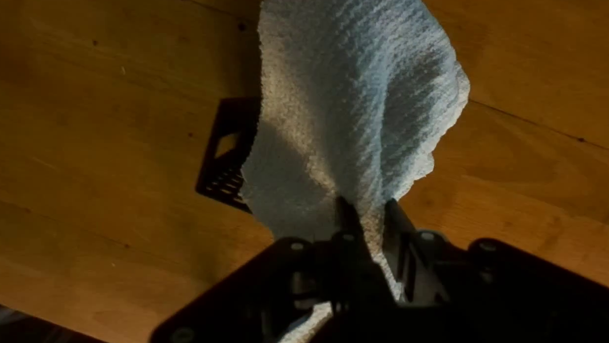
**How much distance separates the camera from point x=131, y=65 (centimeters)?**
40.4 cm

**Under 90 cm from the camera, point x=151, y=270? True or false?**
true

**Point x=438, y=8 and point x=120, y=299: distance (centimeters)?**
51.8 cm

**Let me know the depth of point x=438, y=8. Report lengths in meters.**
0.368 m

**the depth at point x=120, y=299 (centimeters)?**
47.5 cm

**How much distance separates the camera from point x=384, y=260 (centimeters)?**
16.0 cm

